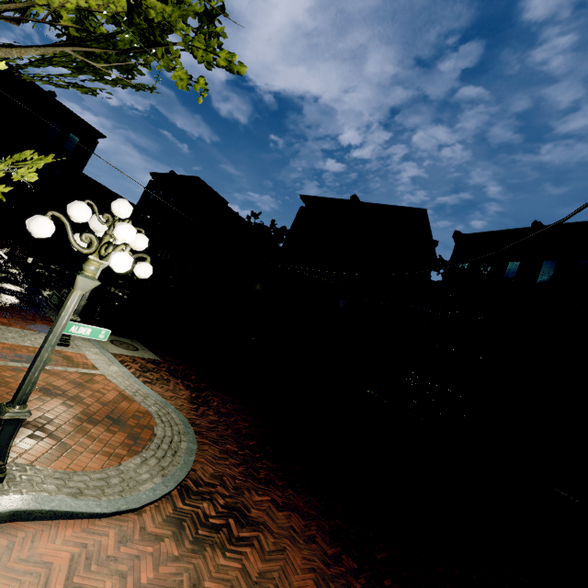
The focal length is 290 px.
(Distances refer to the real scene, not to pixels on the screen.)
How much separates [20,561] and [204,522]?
2220 mm

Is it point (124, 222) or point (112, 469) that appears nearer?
point (124, 222)

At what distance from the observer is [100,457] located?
15.9ft

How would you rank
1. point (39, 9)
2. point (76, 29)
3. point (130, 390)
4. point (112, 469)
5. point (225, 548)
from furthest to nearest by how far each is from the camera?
1. point (130, 390)
2. point (112, 469)
3. point (225, 548)
4. point (76, 29)
5. point (39, 9)

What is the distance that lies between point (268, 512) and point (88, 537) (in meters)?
2.98

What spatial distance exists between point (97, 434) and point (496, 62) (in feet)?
355

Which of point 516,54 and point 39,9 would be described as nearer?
point 39,9

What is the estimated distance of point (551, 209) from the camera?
70.6 m

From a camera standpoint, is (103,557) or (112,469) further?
(112,469)

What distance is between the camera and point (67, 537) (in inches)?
133

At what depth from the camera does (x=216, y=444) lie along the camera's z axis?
7.02 meters

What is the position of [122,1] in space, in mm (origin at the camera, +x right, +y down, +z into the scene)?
(-2031, -3468, 3484)

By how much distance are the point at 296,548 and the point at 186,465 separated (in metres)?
2.38

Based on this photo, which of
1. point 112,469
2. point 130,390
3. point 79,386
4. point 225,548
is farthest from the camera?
point 130,390

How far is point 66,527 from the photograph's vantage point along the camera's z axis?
347 centimetres

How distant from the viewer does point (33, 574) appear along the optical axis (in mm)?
2877

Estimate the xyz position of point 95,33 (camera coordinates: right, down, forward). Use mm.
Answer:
(-2504, -3279, 3701)

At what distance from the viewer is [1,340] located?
7020 millimetres

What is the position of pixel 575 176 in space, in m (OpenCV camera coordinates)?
(64.71, -26.92, 67.56)

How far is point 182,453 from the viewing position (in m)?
5.91

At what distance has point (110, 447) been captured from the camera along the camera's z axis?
518 cm

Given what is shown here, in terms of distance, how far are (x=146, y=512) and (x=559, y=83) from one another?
104 m

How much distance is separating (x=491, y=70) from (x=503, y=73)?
307 centimetres
